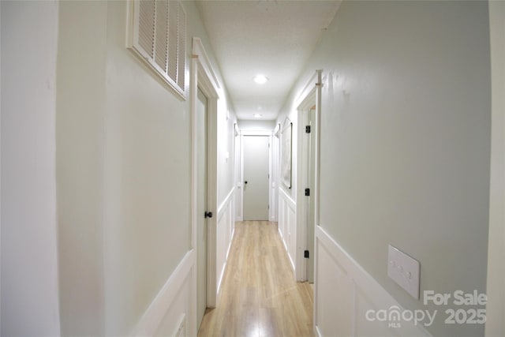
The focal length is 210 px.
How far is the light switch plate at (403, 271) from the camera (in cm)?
71.5
